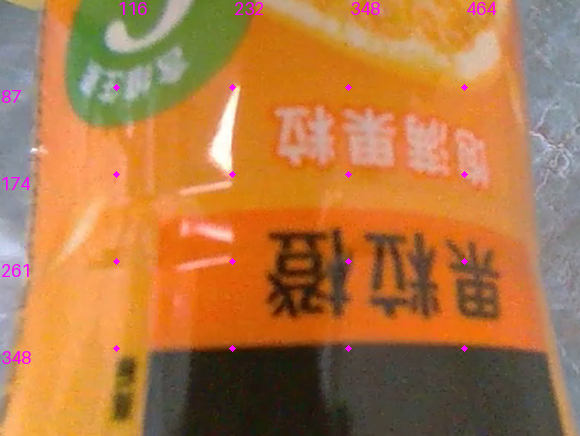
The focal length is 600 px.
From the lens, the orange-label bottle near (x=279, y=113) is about 0.050 m away.
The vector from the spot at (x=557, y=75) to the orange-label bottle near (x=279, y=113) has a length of 0.170 m.
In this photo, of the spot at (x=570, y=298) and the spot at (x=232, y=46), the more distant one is the spot at (x=570, y=298).
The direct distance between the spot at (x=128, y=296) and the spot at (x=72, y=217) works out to 0.010 m.
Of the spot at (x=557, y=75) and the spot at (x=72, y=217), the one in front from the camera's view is the spot at (x=72, y=217).
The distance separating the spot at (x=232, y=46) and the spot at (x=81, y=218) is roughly 0.021 m.
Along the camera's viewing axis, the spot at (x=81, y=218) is 0.054 m out.
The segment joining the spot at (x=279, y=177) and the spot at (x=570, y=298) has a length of 0.169 m.
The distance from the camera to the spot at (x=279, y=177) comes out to 0.049 m.
